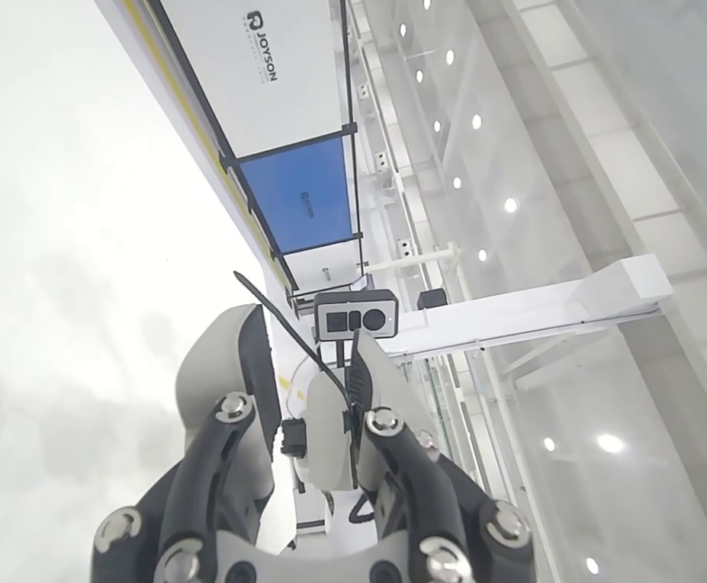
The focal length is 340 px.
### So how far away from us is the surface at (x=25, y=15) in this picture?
21.5 cm.

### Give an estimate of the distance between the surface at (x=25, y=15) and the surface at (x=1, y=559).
33.0 cm.

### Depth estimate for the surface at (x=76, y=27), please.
26.6 cm.

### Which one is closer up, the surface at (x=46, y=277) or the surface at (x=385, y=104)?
The surface at (x=46, y=277).

